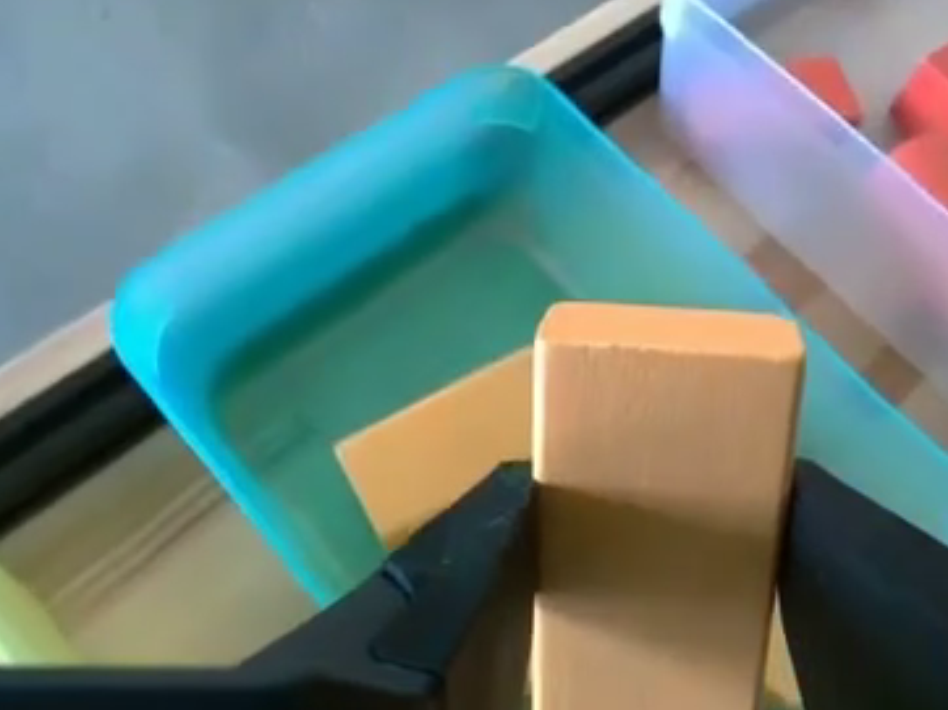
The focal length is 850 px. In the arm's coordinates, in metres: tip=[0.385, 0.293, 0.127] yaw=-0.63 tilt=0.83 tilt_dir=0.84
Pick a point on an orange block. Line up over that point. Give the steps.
Orange block: pixel (661, 546)
Spot straight below the gripper: (660, 506)
Error right in the image ~ -0.002 m
Error up in the image ~ -0.008 m
Image right, in the arm's axes = (cos(yaw), sin(yaw)) = (cos(-0.63), sin(-0.63)) = (0.808, -0.589)
Image up, in the arm's axes = (-sin(yaw), cos(yaw)) = (0.589, 0.808)
Move = error right * image right + error up * image up = -0.002 * (0.808, -0.589) + (-0.008) * (0.589, 0.808) = (-0.006, -0.005) m
New position = tip + move = (0.385, 0.293) + (-0.006, -0.005) = (0.379, 0.288) m
Distance to move = sqrt((-0.006)**2 + (-0.005)**2) = 0.008 m
Lined up before the move (within 0.02 m)? 0.008 < 0.02, so yes
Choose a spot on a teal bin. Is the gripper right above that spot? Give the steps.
Teal bin: pixel (286, 310)
Spot straight below the gripper: (660, 506)
Error right in the image ~ -0.083 m
Error up in the image ~ 0.090 m
Image right, in the arm's axes = (cos(yaw), sin(yaw)) = (cos(-0.63), sin(-0.63)) = (0.808, -0.589)
Image up, in the arm's axes = (-sin(yaw), cos(yaw)) = (0.589, 0.808)
Move = error right * image right + error up * image up = -0.083 * (0.808, -0.589) + 0.090 * (0.589, 0.808) = (-0.014, 0.122) m
New position = tip + move = (0.385, 0.293) + (-0.014, 0.122) = (0.371, 0.415) m
Distance to move = sqrt((-0.014)**2 + 0.122**2) = 0.123 m
Lined up (within 0.02 m)? 0.123 >= 0.02, so no
